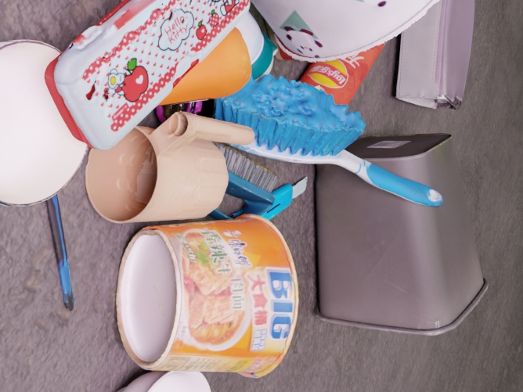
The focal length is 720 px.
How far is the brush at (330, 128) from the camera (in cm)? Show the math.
Opposite edges: (216, 101), (442, 202)
True span across the view ≈ 26.5 cm
Apparent span = √((442 − 216)² + (202 − 101)²) = 248 px
Distance from the camera = focal length × true span / apparent span = 720 × 26.5 / 248 = 76.9 cm
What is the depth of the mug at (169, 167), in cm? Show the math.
Opposite edges: (90, 150), (251, 143)
True span across the view ≈ 14.2 cm
Apparent span = √((251 − 90)² + (150 − 143)²) = 161 px
Distance from the camera = focal length × true span / apparent span = 720 × 14.2 / 161 = 63.5 cm
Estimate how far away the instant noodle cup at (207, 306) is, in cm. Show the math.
Opposite edges: (115, 295), (299, 295)
True span across the view ≈ 16.5 cm
Apparent span = 299 − 115 = 184 px
Distance from the camera = focal length × true span / apparent span = 720 × 16.5 / 184 = 64.6 cm
